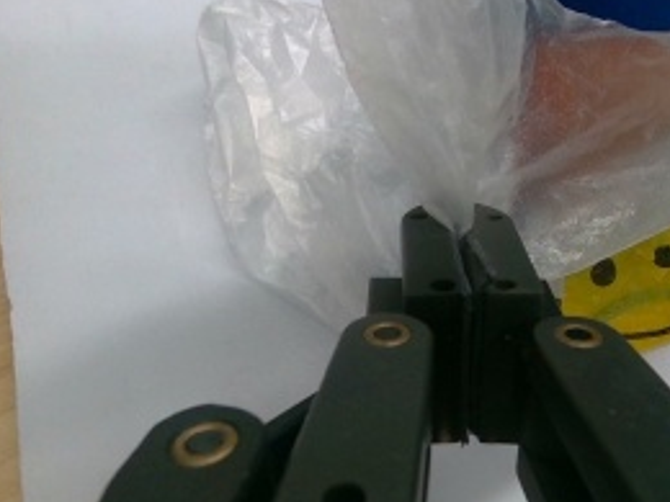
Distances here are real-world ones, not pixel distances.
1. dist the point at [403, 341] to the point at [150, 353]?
141 millimeters
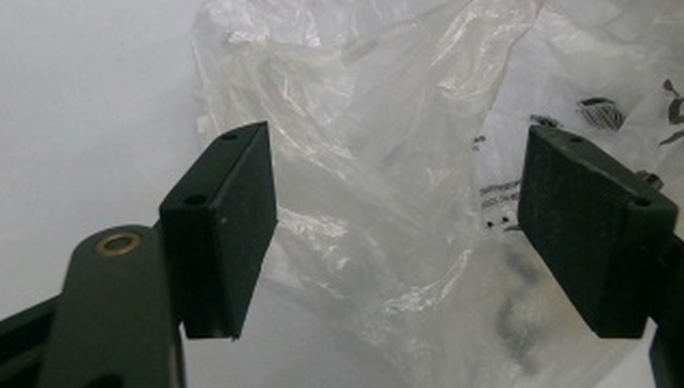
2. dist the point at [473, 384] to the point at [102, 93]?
213 millimeters
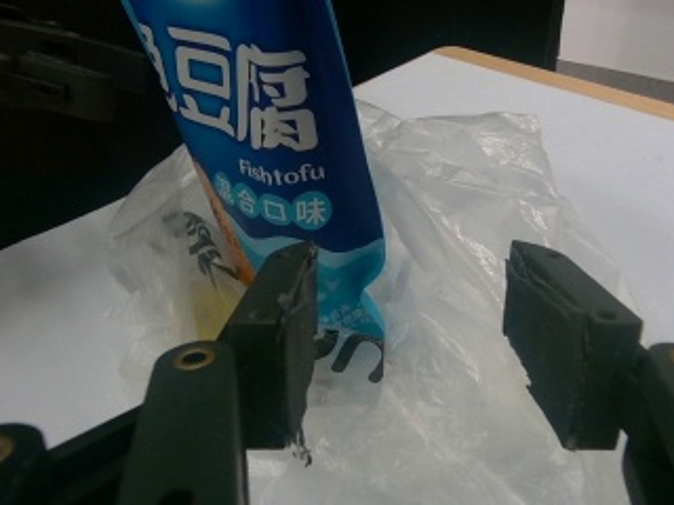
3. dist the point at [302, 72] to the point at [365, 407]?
150 millimeters
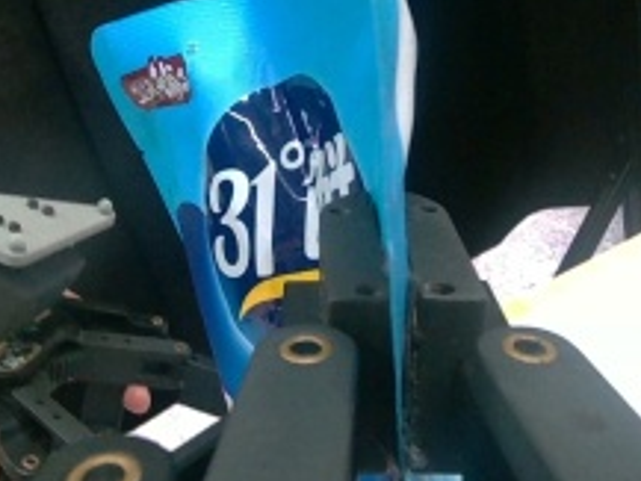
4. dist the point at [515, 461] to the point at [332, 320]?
27 millimeters
